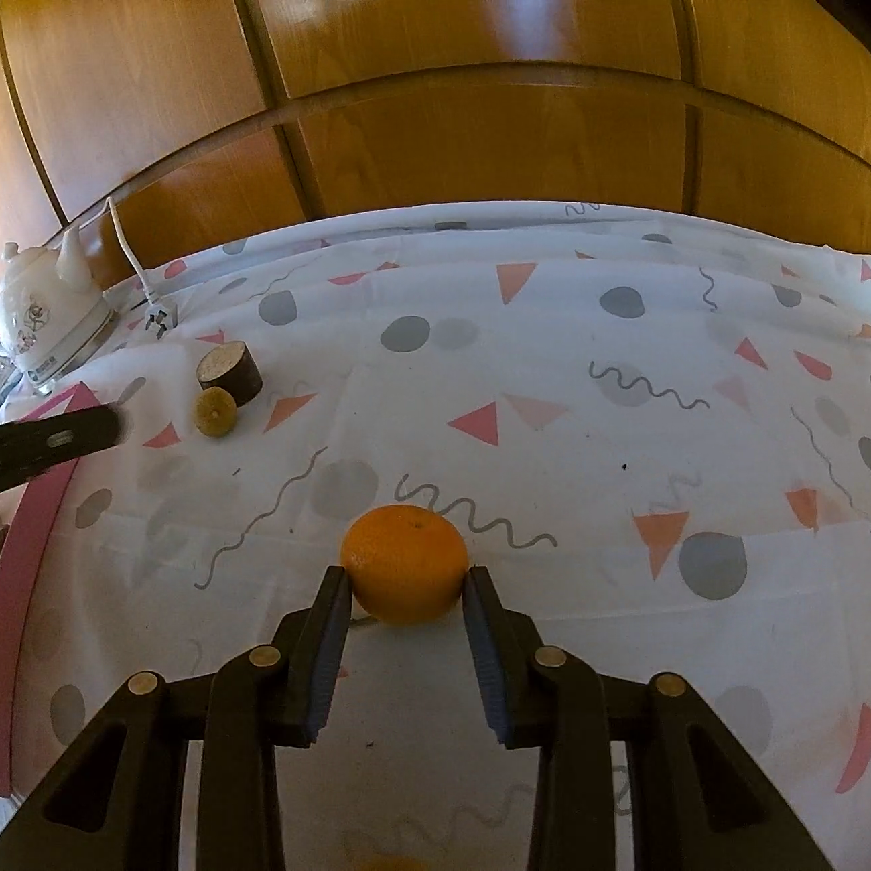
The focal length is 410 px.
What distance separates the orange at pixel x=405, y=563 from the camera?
~11 cm.
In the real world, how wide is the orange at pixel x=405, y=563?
~3 cm.
